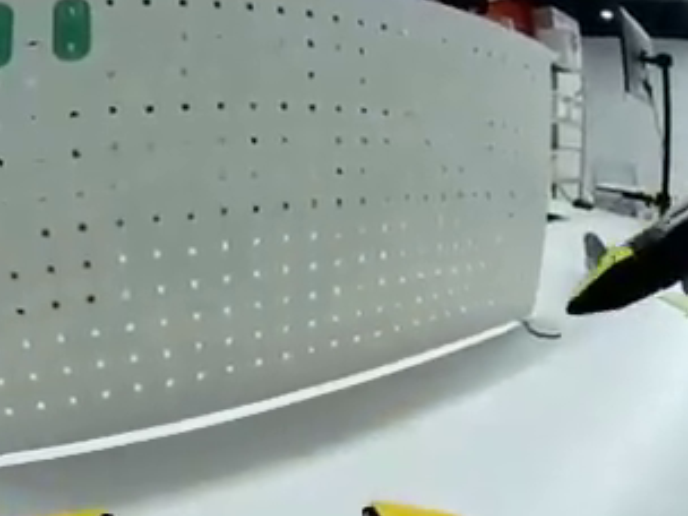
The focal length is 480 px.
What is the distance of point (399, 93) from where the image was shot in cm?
41.3

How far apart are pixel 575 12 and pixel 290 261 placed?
5.77m

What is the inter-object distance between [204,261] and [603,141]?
5609mm

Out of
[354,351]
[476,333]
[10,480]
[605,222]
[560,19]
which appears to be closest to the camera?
[10,480]

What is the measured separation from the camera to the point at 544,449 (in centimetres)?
35.8

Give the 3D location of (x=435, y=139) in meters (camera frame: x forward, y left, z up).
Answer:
(0.451, -0.092, 0.114)

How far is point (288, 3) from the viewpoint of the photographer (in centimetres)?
33.3

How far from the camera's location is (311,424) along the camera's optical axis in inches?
15.32

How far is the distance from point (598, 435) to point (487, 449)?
0.388 ft

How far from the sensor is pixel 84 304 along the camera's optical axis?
0.29 meters

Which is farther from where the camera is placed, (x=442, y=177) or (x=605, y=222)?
(x=605, y=222)

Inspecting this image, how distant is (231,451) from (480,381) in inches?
10.50

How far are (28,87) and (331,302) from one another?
29.6 cm

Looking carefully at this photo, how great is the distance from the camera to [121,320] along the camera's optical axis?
1.021 feet

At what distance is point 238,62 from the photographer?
32.1 centimetres

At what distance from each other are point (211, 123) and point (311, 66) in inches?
3.76

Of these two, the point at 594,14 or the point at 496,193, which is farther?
the point at 594,14

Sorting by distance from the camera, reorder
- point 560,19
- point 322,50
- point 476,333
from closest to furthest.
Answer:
point 322,50
point 476,333
point 560,19

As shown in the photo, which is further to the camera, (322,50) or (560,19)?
(560,19)

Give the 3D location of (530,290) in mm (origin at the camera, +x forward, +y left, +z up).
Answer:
(623, -260, -40)

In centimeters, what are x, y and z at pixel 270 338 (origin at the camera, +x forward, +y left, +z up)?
(39.0, 6.0, -6.7)

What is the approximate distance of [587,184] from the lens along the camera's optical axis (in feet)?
15.20

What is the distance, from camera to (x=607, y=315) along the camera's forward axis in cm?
66.7
